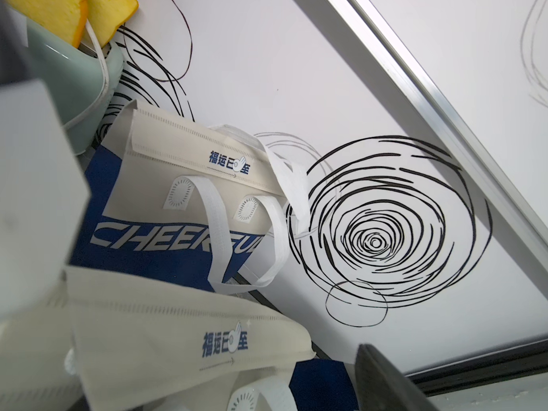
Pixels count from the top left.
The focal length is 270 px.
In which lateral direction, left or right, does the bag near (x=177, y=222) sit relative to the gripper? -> Left
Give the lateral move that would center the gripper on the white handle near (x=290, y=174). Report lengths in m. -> 0.033 m to the right
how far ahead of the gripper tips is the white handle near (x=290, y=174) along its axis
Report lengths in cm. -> Roughly 17.1 cm
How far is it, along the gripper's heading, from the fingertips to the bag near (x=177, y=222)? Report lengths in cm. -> Roughly 15.8 cm
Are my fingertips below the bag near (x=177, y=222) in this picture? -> Yes
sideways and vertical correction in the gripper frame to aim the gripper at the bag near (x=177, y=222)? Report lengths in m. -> 0.074 m to the left; 0.039 m down
